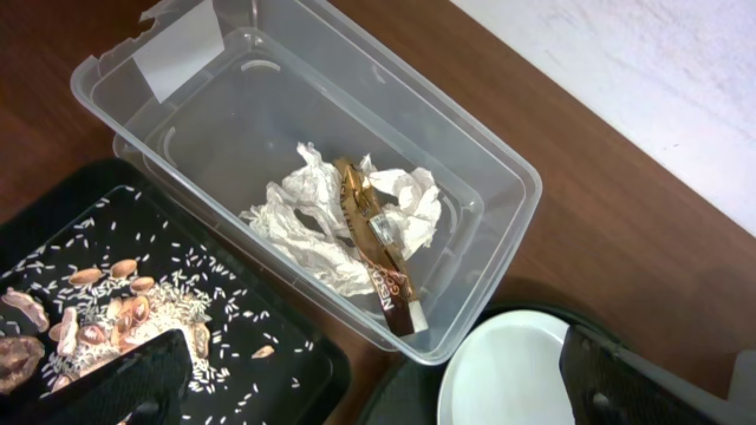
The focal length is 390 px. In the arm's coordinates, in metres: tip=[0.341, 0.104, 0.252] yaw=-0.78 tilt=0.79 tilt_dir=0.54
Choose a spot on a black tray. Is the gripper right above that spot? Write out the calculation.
Black tray: at (295, 381)
Where the gripper would land: (304, 337)
Offset right in the picture ≈ -0.005 m
Offset up in the picture ≈ -0.036 m
Picture right, in the arm's axes = (cos(yaw), sin(yaw)) = (cos(-0.78), sin(-0.78)) = (0.711, -0.703)
Picture up, in the arm's axes = (-sin(yaw), cos(yaw)) = (0.703, 0.711)
Move = offset right * picture right + offset up * picture up = -0.005 * (0.711, -0.703) + (-0.036) * (0.703, 0.711) = (-0.029, -0.022) m
Goal = tip + move = (0.341, 0.104) + (-0.029, -0.022) = (0.312, 0.082) m
Length of the move = sqrt((-0.029)^2 + (-0.022)^2) = 0.036 m
Lined up (within 0.02 m)? 0.036 >= 0.02, so no
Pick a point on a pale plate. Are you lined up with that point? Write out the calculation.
Pale plate: at (502, 387)
Where the gripper would land: (304, 337)
Offset right in the picture ≈ 0.190 m
Offset up in the picture ≈ -0.046 m
Picture right, in the arm's axes = (cos(yaw), sin(yaw)) = (cos(-0.78), sin(-0.78)) = (0.711, -0.703)
Picture up, in the arm's axes = (-sin(yaw), cos(yaw)) = (0.703, 0.711)
Move = offset right * picture right + offset up * picture up = 0.190 * (0.711, -0.703) + (-0.046) * (0.703, 0.711) = (0.103, -0.166) m
Goal = tip + move = (0.341, 0.104) + (0.103, -0.166) = (0.444, -0.062) m
Length of the move = sqrt(0.103^2 + (-0.166)^2) = 0.195 m
Lined up (within 0.02 m)? 0.195 >= 0.02, so no
